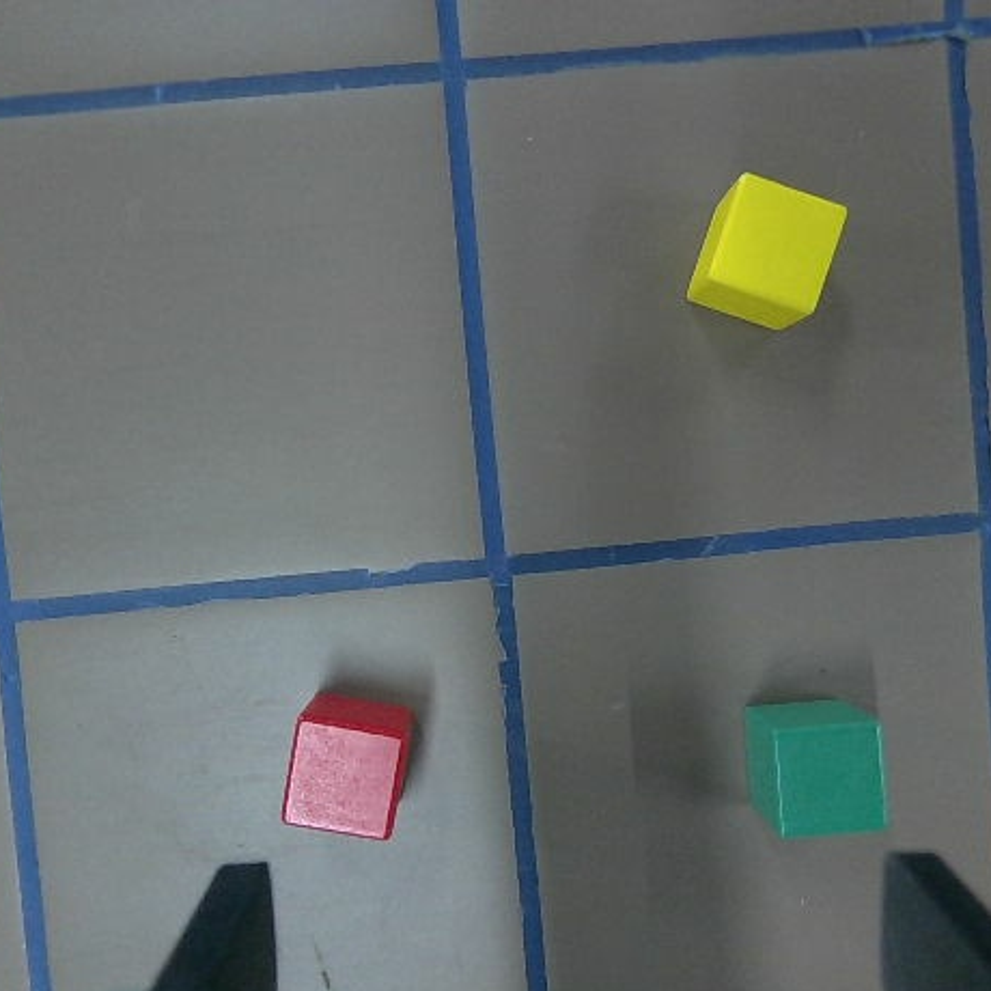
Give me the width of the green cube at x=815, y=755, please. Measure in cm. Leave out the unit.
6.1
